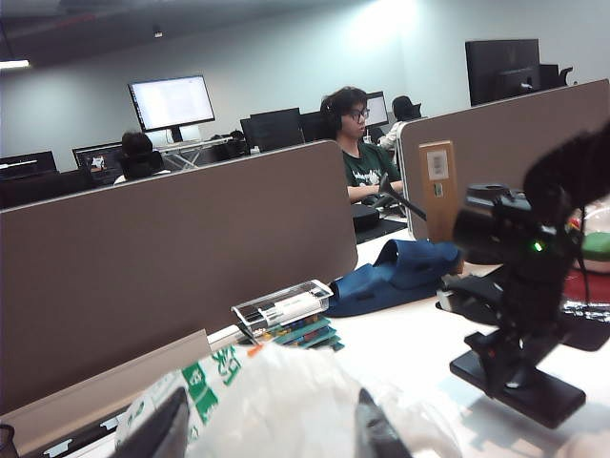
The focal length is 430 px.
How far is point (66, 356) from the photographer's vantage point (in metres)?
0.71

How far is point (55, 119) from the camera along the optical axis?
180.51 inches

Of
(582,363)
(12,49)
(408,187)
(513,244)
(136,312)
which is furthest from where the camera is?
(12,49)

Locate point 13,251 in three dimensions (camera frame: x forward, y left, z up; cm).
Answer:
(65.8, 45.3, -3.2)

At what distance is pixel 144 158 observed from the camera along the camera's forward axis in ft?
10.32

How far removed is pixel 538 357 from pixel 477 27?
4.81 meters

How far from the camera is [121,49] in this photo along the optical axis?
15.718 ft

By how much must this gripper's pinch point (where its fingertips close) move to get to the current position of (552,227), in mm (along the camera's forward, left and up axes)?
(319, -237, 40)

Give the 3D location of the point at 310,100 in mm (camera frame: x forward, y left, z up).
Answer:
(5247, 36, 1569)

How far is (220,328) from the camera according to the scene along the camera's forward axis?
870 mm

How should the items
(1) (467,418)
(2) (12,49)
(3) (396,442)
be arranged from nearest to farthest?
(3) (396,442) → (1) (467,418) → (2) (12,49)

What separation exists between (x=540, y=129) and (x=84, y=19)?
4935mm

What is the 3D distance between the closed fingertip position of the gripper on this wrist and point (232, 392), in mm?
253

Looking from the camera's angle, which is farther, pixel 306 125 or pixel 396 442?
pixel 306 125

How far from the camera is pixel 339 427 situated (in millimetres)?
297

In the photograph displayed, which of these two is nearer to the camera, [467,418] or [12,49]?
[467,418]

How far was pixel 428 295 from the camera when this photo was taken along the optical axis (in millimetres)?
891

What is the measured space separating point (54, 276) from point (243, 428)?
524 millimetres

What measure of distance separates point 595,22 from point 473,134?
3.44 metres

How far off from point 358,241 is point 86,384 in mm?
846

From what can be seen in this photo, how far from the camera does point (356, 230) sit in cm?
142.1

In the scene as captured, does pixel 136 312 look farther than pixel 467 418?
Yes

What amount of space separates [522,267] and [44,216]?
676 mm

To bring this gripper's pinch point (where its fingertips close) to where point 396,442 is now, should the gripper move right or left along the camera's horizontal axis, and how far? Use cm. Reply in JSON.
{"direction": "right", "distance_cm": 2.4}

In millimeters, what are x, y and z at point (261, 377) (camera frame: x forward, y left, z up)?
(326, 39, -111)

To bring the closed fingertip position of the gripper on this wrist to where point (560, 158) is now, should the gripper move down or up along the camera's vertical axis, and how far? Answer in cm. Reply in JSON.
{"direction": "up", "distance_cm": 10.2}

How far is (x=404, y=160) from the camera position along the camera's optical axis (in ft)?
3.60
